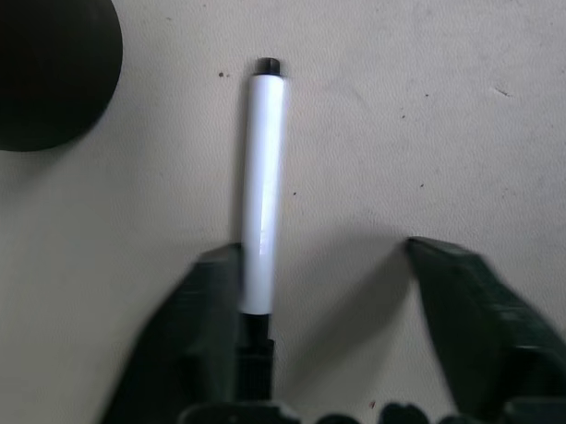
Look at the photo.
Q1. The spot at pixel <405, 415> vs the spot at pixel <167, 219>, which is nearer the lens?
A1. the spot at pixel <405, 415>

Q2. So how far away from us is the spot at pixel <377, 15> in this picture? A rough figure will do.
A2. 107 millimeters

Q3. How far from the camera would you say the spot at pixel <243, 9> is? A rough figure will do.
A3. 108 millimeters

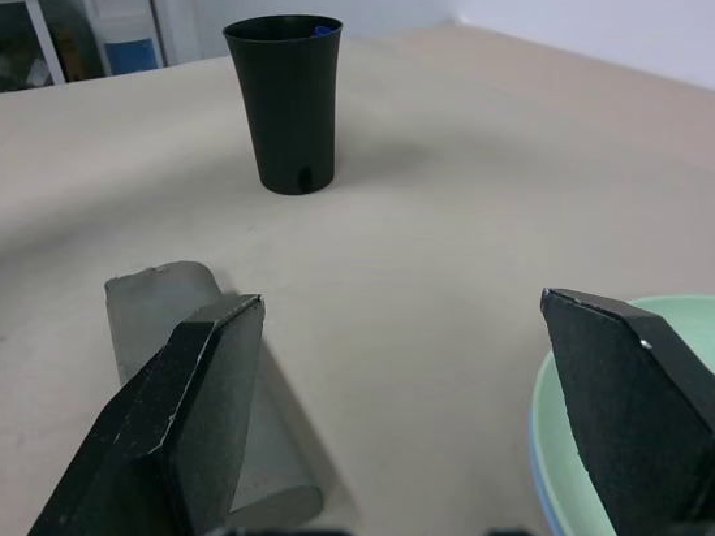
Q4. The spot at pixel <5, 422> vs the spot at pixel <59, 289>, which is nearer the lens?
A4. the spot at pixel <5, 422>

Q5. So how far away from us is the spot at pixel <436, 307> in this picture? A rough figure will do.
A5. 274 millimeters

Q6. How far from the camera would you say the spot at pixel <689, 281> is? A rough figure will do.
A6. 287 millimeters

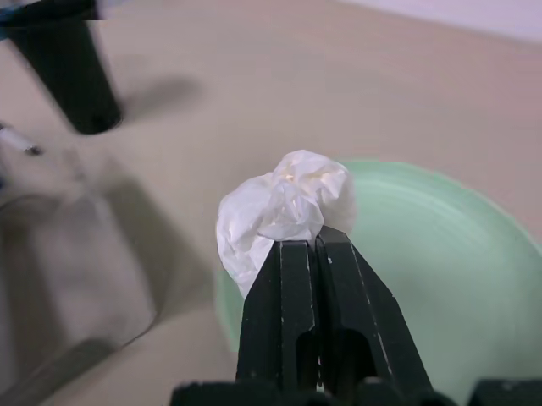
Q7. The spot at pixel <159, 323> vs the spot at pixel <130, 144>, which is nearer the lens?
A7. the spot at pixel <159, 323>

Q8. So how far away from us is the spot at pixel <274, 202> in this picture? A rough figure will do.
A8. 99 millimeters

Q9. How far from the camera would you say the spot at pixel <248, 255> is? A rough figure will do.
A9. 104 millimeters

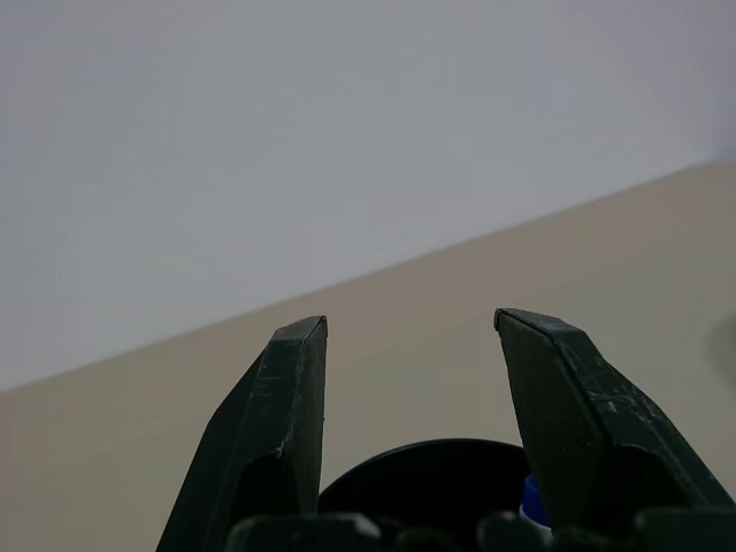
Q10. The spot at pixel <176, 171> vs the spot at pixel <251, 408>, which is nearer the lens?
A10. the spot at pixel <251, 408>

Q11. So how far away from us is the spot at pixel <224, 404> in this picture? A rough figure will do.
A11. 67 millimeters

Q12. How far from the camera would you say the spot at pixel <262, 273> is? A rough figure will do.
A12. 576 millimeters

